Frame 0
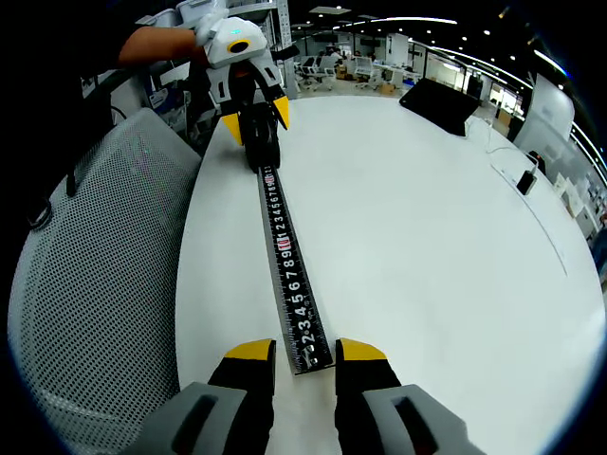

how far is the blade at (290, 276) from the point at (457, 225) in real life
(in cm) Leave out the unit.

19.1

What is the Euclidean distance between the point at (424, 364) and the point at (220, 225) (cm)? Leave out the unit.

22.8

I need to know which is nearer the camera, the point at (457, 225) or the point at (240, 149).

point at (457, 225)

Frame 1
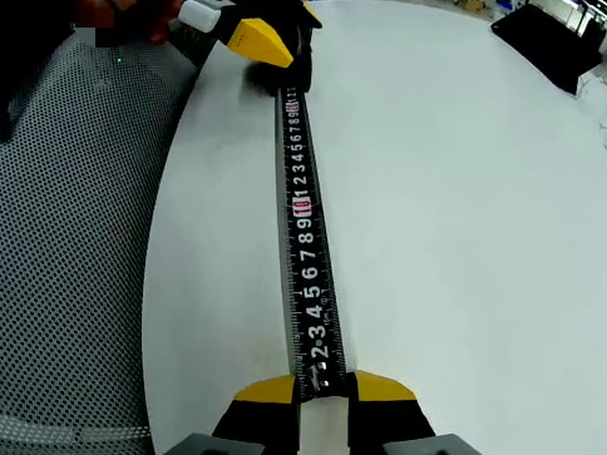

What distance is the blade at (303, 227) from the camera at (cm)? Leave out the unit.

13.8

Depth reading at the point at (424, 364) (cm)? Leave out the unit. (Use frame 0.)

10.9

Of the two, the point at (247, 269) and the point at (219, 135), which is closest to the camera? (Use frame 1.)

point at (247, 269)

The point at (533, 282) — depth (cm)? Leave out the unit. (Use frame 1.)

12.6

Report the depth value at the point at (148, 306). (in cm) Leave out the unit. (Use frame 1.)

14.7

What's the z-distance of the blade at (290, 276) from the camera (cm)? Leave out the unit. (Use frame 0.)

15.8

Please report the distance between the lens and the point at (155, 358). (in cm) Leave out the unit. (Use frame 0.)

11.9

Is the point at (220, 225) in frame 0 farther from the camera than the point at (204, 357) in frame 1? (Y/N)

Y

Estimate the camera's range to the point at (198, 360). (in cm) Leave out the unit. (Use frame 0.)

12.0

